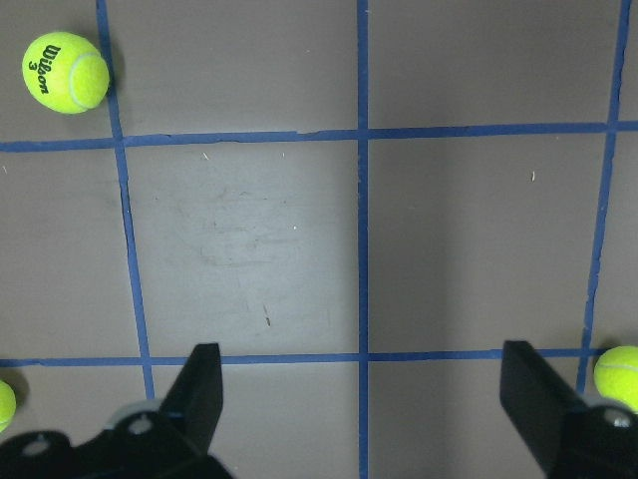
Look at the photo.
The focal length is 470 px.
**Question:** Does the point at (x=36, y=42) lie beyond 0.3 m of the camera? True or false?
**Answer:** true

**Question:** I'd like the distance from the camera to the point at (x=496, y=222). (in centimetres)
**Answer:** Measured from the camera, the point at (x=496, y=222) is 47.0 cm away.

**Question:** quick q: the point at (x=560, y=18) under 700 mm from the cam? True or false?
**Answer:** true

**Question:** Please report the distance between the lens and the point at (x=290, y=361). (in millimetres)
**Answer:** The point at (x=290, y=361) sits 510 mm from the camera.

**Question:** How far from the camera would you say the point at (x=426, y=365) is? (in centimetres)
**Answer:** Seen from the camera, the point at (x=426, y=365) lies at a depth of 51.0 cm.

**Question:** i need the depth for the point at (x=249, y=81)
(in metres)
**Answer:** The point at (x=249, y=81) sits 0.440 m from the camera.

